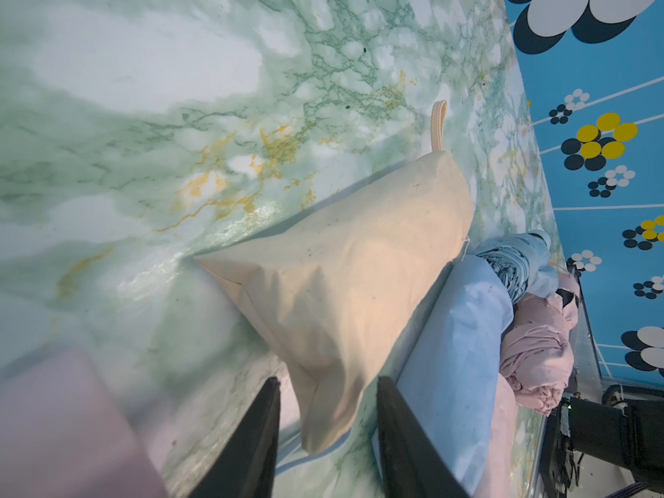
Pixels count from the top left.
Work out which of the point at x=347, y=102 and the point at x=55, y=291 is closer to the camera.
The closer one is the point at x=55, y=291.
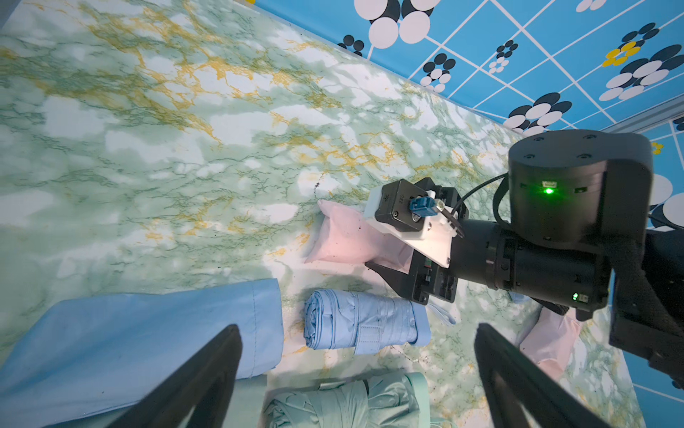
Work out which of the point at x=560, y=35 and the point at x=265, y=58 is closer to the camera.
The closer one is the point at x=265, y=58.
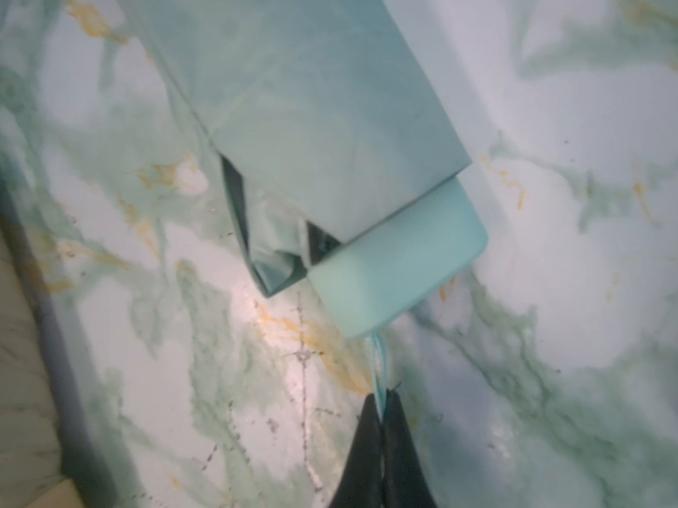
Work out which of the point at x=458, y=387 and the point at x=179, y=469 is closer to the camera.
The closer one is the point at x=458, y=387.
